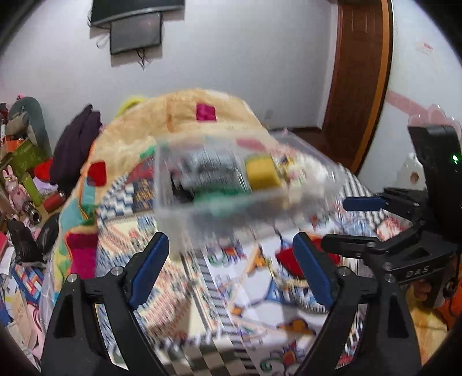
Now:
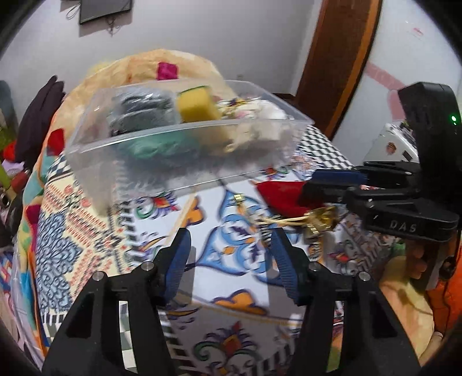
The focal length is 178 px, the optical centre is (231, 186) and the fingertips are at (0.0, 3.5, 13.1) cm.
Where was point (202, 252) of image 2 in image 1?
[267, 291]
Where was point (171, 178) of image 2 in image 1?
[236, 229]
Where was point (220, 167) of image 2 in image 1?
[274, 218]
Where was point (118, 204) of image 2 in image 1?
[190, 251]
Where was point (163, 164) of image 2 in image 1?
[230, 219]
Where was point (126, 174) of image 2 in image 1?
[197, 227]
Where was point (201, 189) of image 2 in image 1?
[261, 238]
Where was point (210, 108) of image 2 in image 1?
[275, 176]
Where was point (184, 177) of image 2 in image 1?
[246, 228]
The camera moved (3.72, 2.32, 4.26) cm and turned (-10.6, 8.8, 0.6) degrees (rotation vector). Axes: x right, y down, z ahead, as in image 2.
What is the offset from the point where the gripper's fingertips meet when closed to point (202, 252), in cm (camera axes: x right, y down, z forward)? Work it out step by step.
Same point in image 1: (267, 291)
Lens distortion: too large to triangulate
Estimated depth: about 14.1 cm
Right of the camera: about -2.4 cm
Down from the camera: about 5.6 cm
From the fingertips = (right, down, depth) - fingertips = (-2.4, 5.6, 14.1) - (0.0, 3.5, 13.1) = (-2.4, 2.1, 1.0) cm
Is that point where the fingertips would close? no
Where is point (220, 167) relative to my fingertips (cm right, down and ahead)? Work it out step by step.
Same point in image 1: (274, 218)
Lens distortion: too large to triangulate
Estimated depth: about 18.6 cm
Right of the camera = (x - centre x) * depth / focal length = (220 - 231) * 18.6 / 178 = -1.1 cm
Down from the camera = (y - centre y) * depth / focal length = (167 - 186) * 18.6 / 178 = -2.0 cm
From the fingertips = (right, down, depth) - fingertips = (-1.1, -2.0, 18.6) - (0.0, 3.5, 13.1) = (-1.1, -5.5, 5.5) cm
Is that point where the fingertips would close? no
